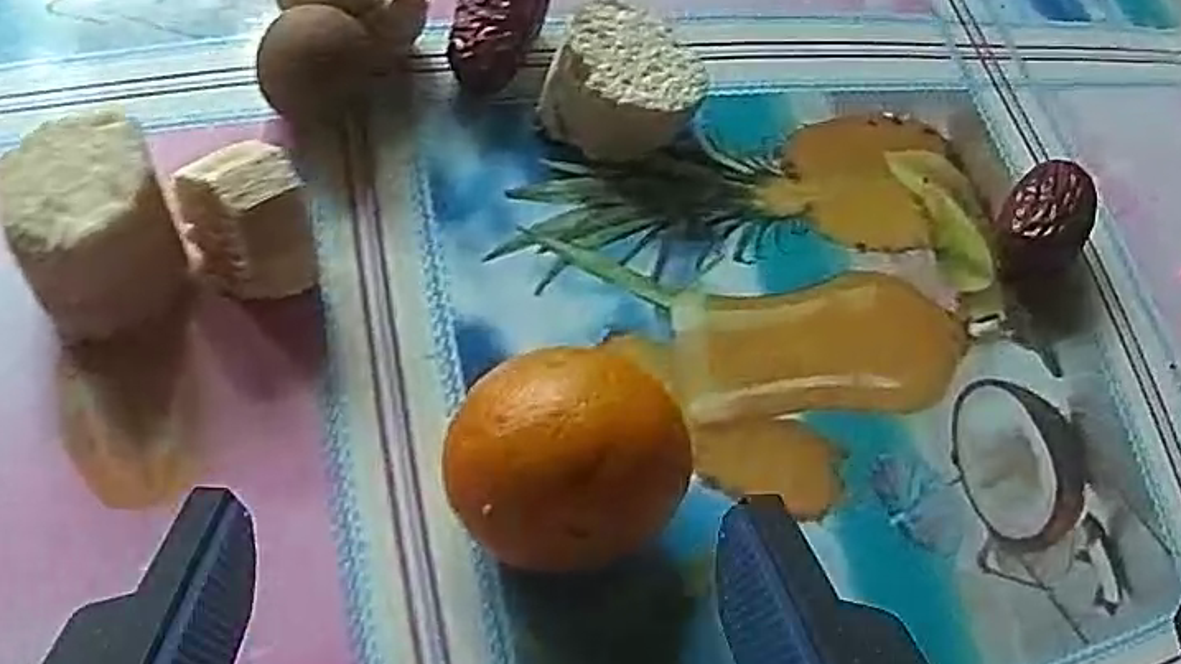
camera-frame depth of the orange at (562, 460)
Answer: 5.1 in
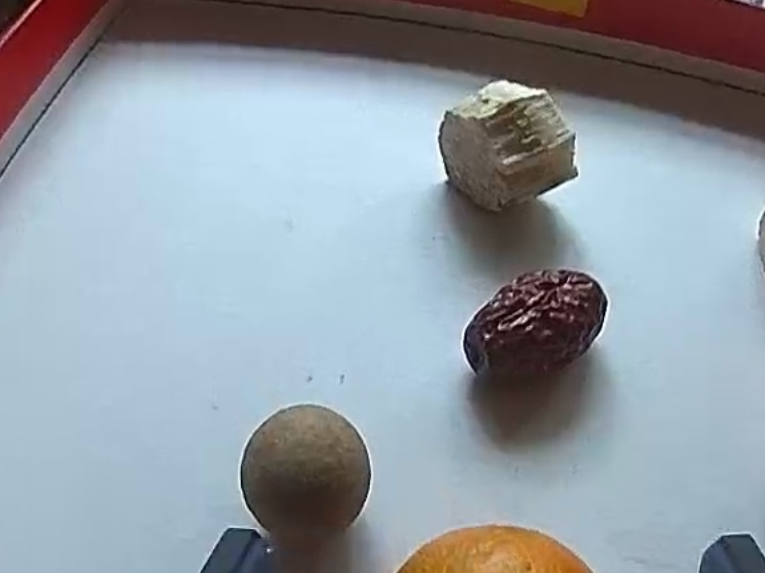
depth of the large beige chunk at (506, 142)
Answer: 6.8 in
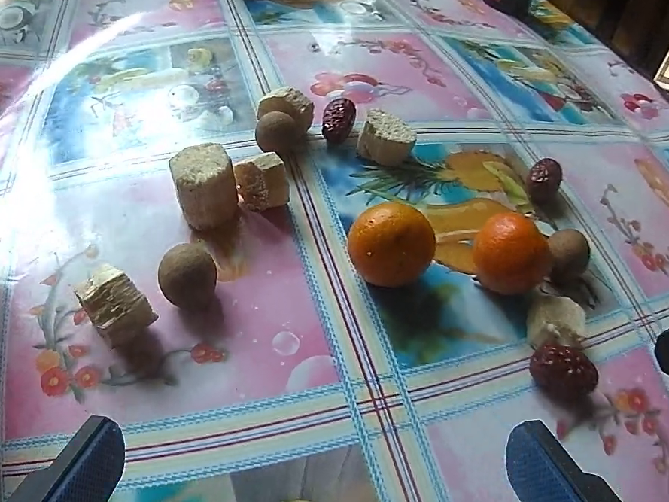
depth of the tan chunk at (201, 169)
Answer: 7.1 in
